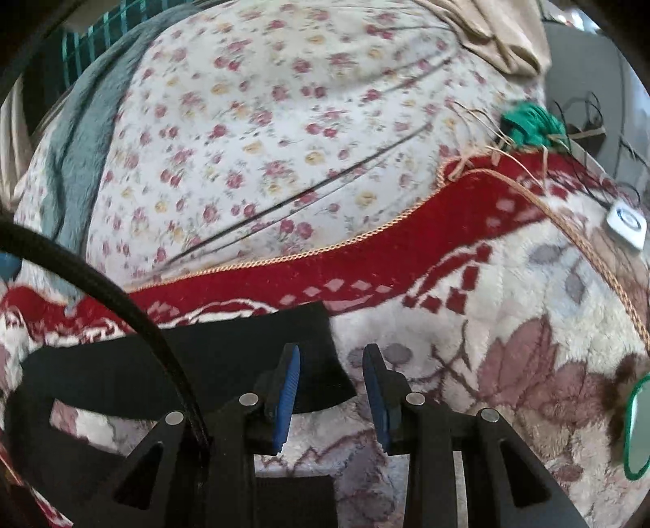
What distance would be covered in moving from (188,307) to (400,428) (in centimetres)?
31.3

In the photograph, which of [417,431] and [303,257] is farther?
[303,257]

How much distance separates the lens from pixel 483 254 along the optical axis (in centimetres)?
22.2

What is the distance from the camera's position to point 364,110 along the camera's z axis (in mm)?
321

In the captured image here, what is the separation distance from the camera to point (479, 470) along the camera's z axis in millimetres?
47

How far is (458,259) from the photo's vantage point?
0.823 ft

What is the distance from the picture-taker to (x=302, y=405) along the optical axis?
0.178 m

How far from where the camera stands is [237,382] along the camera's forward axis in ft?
0.645

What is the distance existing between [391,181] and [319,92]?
0.645ft

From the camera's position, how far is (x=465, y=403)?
0.171 m

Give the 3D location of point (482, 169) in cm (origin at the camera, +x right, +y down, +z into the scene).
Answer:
(20.4, -15.6, 25.7)

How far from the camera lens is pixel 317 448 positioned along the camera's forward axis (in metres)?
0.154

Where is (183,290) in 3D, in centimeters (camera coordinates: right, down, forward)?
(-21.8, 0.3, 33.8)

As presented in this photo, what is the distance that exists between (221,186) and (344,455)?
0.370m

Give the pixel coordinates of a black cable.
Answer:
(102, 284)

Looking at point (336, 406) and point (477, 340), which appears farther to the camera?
point (477, 340)

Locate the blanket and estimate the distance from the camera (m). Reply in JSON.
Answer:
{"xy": [528, 325], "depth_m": 0.158}

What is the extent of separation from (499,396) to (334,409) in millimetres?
141

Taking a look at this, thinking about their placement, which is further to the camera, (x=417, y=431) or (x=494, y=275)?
(x=494, y=275)
